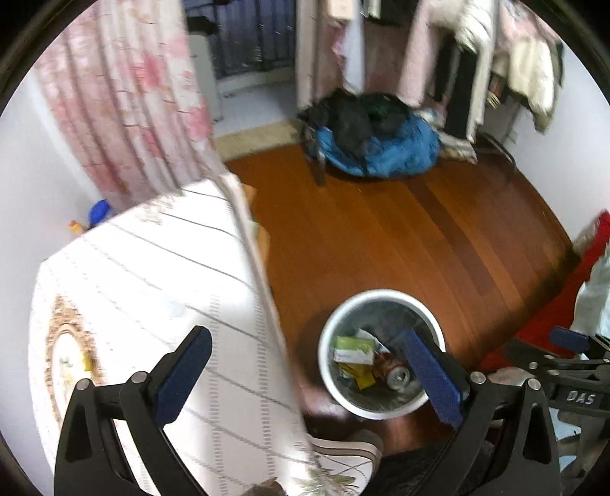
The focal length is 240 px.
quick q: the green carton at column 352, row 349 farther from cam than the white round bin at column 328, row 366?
Yes.

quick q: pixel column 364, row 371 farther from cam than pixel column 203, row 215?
Yes.

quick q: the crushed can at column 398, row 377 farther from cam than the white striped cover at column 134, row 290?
Yes.

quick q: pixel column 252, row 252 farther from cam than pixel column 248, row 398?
Yes.

